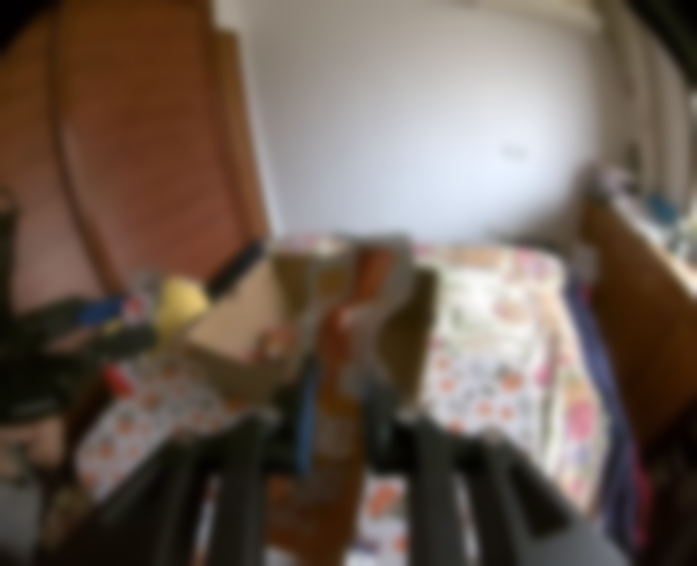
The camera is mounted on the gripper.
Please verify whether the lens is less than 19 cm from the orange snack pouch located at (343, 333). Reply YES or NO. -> YES.
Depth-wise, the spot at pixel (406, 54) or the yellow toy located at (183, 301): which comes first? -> yellow toy located at (183, 301)
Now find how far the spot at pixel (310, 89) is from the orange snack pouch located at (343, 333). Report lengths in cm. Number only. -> 210.3
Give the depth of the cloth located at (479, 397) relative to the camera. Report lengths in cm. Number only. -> 34.7
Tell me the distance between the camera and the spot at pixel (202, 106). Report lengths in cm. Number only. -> 86.0
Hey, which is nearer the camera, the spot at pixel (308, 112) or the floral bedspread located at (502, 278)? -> floral bedspread located at (502, 278)
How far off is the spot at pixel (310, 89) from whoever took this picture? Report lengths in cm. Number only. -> 165.7
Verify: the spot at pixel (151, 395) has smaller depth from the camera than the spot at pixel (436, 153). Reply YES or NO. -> YES.
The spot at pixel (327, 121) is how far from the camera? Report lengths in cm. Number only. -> 177.0
